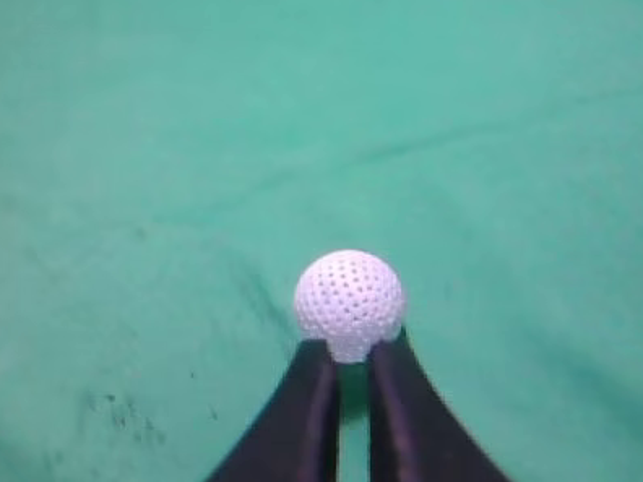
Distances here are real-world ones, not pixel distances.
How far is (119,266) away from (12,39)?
7.62 inches

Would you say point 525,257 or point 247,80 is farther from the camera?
point 247,80

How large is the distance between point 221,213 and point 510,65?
5.64 inches

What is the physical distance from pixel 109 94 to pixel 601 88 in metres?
0.246

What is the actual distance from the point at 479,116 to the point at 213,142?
0.415 feet

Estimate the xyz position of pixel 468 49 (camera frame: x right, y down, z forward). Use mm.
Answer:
(67, -87, 354)

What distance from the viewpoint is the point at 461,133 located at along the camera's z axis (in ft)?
1.093

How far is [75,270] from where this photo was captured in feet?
1.201

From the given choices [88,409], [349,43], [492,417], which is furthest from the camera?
[349,43]

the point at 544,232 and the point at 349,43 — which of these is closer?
the point at 544,232

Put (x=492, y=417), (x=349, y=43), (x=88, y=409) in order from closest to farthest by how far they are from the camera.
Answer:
(x=492, y=417)
(x=88, y=409)
(x=349, y=43)

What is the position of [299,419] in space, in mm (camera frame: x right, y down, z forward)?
(-2, 20, 92)

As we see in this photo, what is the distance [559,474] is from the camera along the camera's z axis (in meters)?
0.261

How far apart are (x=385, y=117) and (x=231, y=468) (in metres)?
0.281

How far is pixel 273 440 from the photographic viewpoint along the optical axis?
0.290 feet

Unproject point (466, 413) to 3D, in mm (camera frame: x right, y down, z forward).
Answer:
(50, 59, 280)

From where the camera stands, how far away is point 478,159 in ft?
1.066

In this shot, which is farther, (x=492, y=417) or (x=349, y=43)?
(x=349, y=43)

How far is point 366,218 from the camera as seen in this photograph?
0.329m

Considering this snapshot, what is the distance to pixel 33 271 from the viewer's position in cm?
37.3

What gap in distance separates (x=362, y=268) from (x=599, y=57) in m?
0.145

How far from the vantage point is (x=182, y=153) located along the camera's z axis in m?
0.380

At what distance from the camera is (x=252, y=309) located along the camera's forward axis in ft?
1.071
